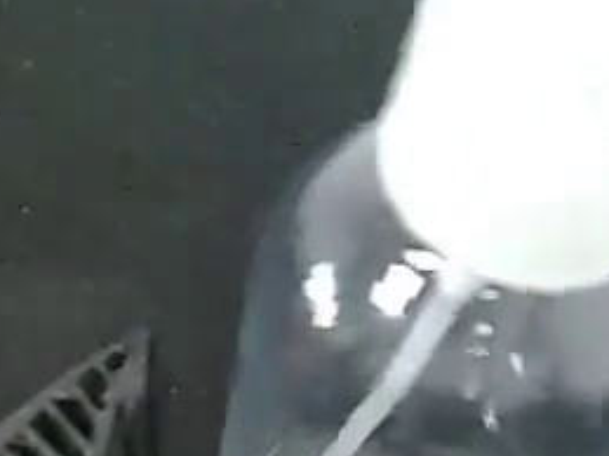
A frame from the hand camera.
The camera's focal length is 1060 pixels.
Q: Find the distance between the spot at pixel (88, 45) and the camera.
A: 8.6 inches
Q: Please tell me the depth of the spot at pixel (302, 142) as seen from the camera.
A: 8.3 inches
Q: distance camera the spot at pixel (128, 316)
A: 7.3 inches
